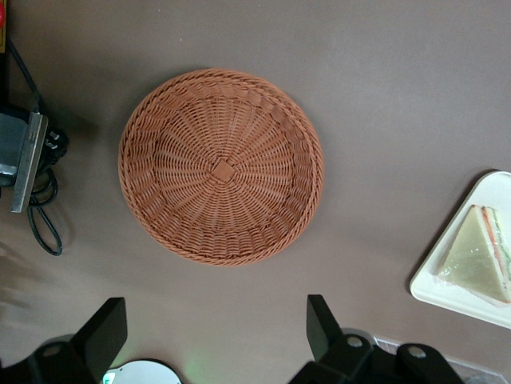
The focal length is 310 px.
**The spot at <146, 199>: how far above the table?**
1.4 inches.

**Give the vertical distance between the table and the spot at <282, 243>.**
2.3 inches.

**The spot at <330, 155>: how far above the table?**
0.0 inches.

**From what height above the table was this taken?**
18.6 inches.

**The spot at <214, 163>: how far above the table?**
0.8 inches.

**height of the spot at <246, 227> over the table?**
0.6 inches.

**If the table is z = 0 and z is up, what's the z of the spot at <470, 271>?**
2.1 inches.

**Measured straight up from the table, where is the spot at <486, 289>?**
3.4 inches.

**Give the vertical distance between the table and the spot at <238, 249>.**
1.6 inches.

